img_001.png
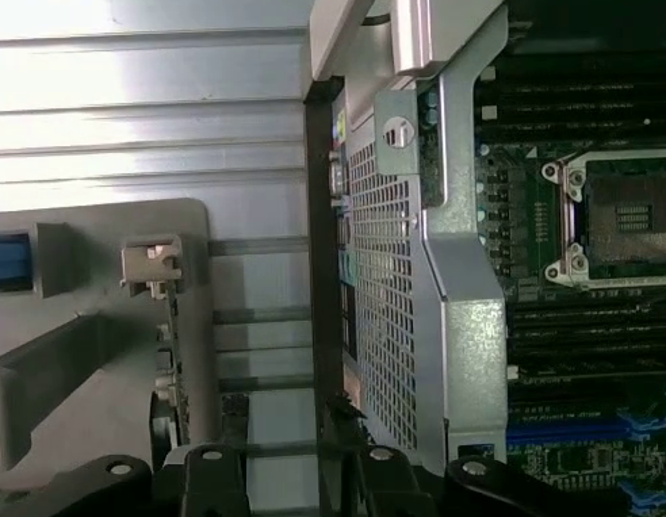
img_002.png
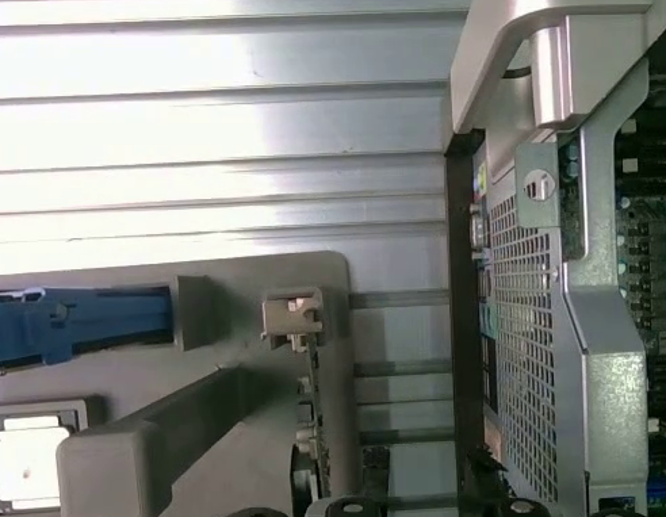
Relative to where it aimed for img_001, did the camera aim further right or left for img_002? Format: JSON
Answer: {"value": "left"}
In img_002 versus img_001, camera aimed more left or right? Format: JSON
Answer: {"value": "left"}
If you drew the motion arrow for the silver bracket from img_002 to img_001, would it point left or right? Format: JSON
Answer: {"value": "left"}
